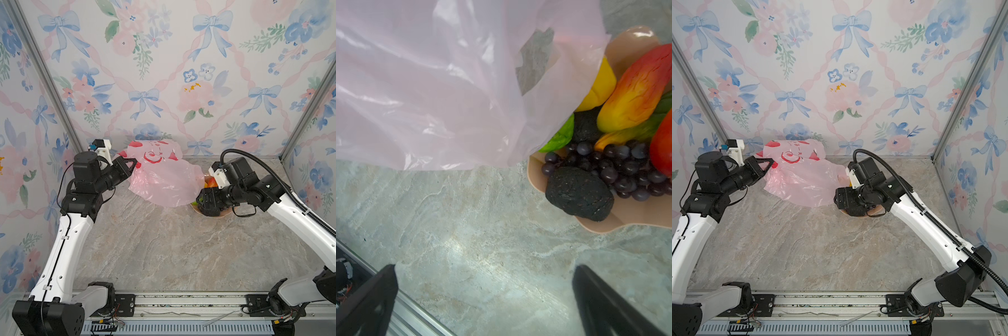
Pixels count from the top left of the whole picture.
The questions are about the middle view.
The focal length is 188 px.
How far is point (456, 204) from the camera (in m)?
0.384
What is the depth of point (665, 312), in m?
0.263
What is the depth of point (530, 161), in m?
0.286
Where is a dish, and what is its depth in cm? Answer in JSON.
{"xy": [638, 220], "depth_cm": 24.1}
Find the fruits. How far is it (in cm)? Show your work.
Position in the image: (638, 93)
Edges: (614, 131), (667, 44)
Apparent size = √((667 − 614)² + (131 − 44)²) = 102 px
Actual size ≈ 11.9 cm
Distance from the camera = focal length × actual size / apparent size = 188 × 11.9 / 102 = 21.9 cm
